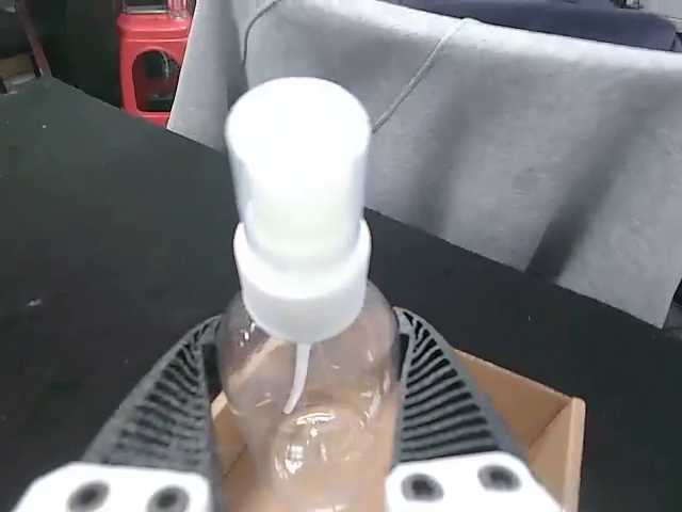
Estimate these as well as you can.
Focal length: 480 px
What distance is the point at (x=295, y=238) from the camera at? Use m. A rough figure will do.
0.07
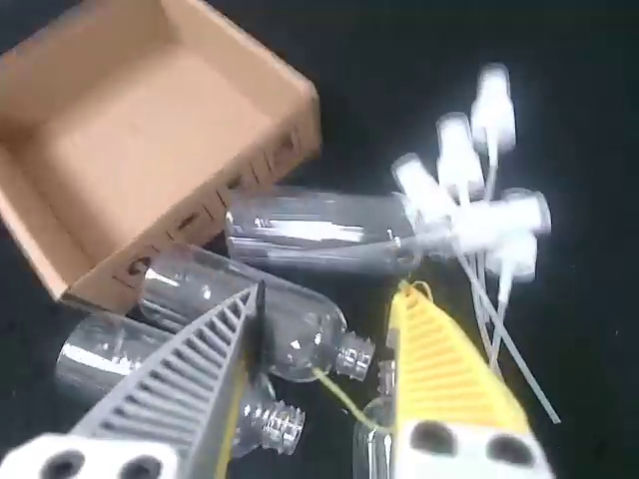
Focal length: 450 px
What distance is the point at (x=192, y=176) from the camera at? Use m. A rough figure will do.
0.31
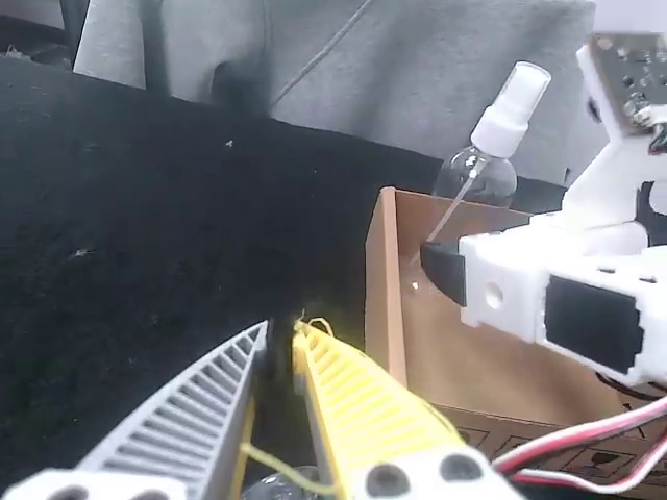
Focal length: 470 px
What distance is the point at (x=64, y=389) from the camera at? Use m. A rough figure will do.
0.23
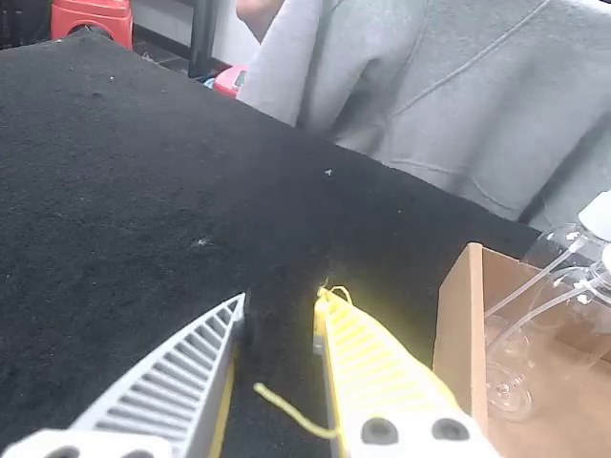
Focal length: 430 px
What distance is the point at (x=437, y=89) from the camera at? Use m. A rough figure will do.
0.57
